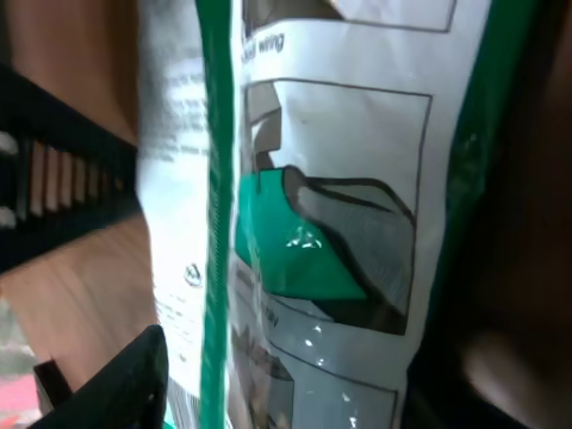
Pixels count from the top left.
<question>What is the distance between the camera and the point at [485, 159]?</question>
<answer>7.1cm.</answer>
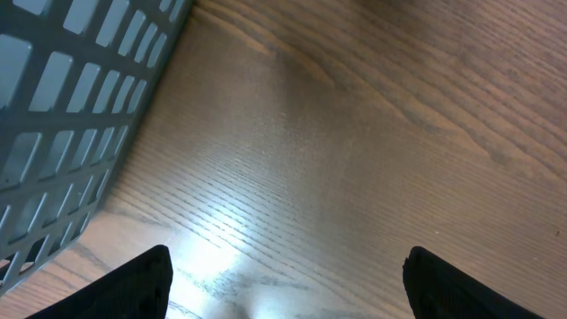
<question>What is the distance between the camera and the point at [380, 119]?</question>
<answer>26.4cm.</answer>
